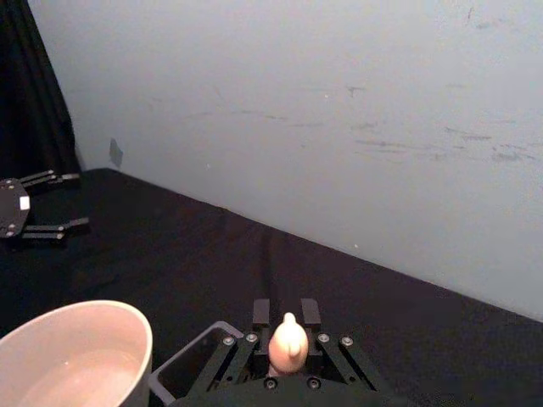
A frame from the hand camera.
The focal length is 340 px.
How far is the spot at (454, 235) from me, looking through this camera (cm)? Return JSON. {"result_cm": 37.2}
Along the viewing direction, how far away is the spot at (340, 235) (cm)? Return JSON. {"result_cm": 47.1}
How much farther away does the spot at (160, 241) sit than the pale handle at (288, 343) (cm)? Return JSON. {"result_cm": 39.0}
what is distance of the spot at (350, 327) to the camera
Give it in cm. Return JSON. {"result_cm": 35.3}
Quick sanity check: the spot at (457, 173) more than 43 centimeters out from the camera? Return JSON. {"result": false}
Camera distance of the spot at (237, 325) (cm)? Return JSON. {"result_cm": 36.9}
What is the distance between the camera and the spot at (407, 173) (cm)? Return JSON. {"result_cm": 37.8}
